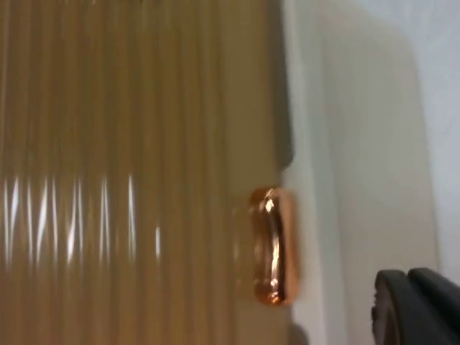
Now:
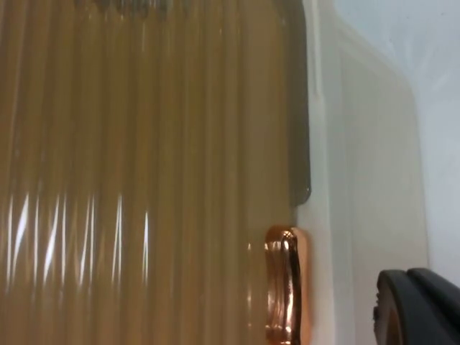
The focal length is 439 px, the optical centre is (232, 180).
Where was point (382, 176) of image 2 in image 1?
[386, 136]
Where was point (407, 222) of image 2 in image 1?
[415, 182]
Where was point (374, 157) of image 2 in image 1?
[377, 116]
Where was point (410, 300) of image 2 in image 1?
on the gripper
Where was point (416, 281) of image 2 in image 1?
on the gripper
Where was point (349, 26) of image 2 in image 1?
out of view
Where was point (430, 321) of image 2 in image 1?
on the gripper
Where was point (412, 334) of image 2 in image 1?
on the gripper
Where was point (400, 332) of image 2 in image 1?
on the gripper
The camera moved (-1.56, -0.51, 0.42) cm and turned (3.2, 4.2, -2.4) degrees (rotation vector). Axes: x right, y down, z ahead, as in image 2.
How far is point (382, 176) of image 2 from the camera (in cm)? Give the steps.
Match in image 1: (386, 136)
Lens distortion: small
With the camera's turn undone = (386, 136) rotated by (-3.2, -4.2, 2.4) degrees = (351, 167)
Disparity in x = 351 - 382 = -31 px
Pixels from centre = 351 - 232 = 119 px
Depth = (focal length * move right - pixels from centre * move ahead) / disparity = (439 * (-1.56) - 119 * 0.42) / (-31) = (-684.84 - 49.98) / (-31) = -734.82 / (-31) = 23.7 cm
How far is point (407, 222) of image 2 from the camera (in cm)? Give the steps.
Match in image 1: (415, 182)
Lens distortion: small
With the camera's turn undone = (415, 182) rotated by (-3.2, -4.2, 2.4) degrees = (378, 213)
Disparity in x = 378 - 407 = -29 px
Pixels from centre = 378 - 232 = 146 px
Depth = (focal length * move right - pixels from centre * move ahead) / disparity = (439 * (-1.56) - 146 * 0.42) / (-29) = (-684.84 - 61.32) / (-29) = -746.16 / (-29) = 25.7 cm
